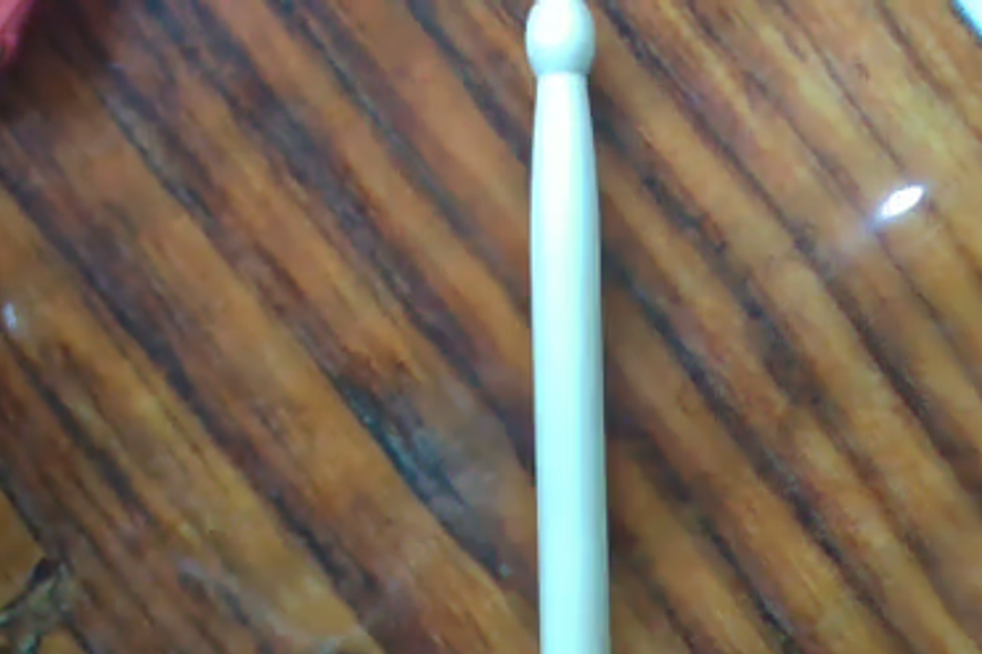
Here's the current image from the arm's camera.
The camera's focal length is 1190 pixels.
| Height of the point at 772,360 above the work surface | 0.0 centimetres |
